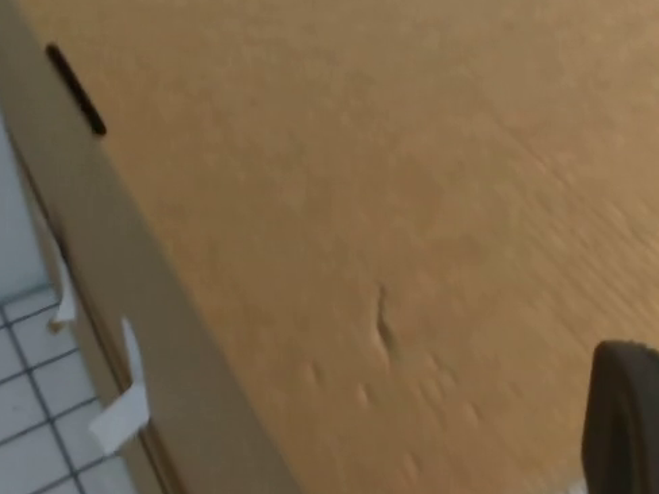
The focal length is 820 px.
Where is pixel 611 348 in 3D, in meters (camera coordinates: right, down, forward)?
(0.038, 0.014, 0.111)

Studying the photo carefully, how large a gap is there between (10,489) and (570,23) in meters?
0.367

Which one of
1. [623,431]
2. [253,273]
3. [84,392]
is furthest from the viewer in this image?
[84,392]

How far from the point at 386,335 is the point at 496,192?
63 mm

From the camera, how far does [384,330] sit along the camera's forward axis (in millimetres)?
210

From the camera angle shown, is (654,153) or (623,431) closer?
(623,431)

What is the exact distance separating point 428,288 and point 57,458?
12.51 inches

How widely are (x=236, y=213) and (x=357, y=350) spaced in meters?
0.054

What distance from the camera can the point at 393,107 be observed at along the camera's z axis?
0.263 m

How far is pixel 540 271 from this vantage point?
0.226 meters

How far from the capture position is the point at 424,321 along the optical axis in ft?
0.698

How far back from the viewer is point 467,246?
0.230 metres

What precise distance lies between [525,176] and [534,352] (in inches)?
2.48

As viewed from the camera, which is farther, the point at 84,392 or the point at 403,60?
the point at 84,392

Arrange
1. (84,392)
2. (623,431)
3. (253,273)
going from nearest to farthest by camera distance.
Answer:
(623,431)
(253,273)
(84,392)

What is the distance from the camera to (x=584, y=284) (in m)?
0.225

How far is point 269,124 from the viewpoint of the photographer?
25.3 centimetres

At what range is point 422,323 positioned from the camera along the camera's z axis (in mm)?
212

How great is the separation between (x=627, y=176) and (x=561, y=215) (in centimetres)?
3.0

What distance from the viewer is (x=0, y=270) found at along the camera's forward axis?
1.707 ft

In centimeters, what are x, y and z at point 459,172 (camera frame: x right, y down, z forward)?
(4.0, -2.3, 24.8)

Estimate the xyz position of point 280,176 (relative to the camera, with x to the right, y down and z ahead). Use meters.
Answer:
(-0.014, -0.021, 0.240)

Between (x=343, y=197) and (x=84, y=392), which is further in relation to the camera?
(x=84, y=392)
